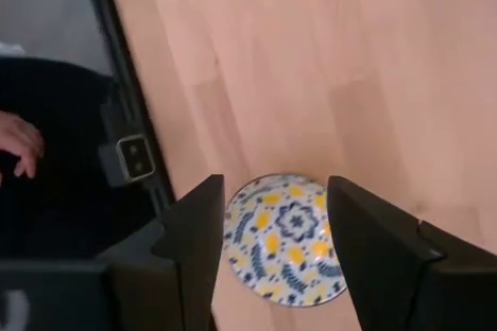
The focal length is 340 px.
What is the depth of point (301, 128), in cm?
33.1
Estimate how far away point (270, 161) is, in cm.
34.7
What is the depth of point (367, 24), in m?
0.299
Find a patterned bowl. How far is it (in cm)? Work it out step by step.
Pixel: (278, 246)
Edge pixels: (265, 176), (292, 305)
Apparent size = sqrt((292 - 265)^2 + (305 - 176)^2) = 132 px
Real size ≈ 12.9 cm
Distance from the camera = focal length * real size / apparent size = 340 * 12.9 / 132 = 33.2 cm
